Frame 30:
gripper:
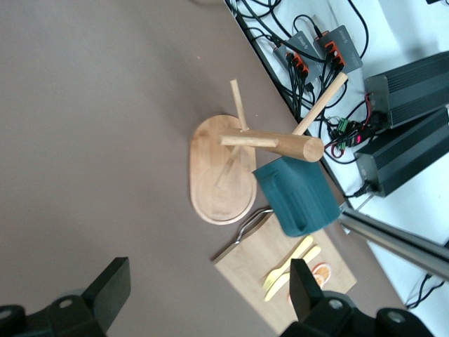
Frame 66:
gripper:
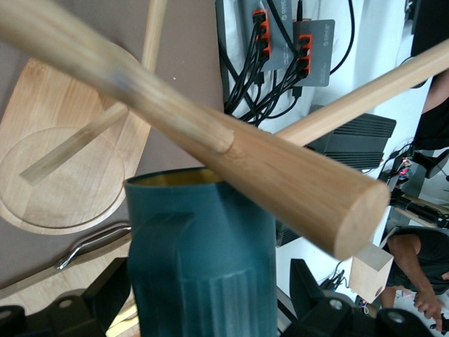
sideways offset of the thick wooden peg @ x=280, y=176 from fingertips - right 0.03 meters
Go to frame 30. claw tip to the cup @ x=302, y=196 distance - 0.18 meters
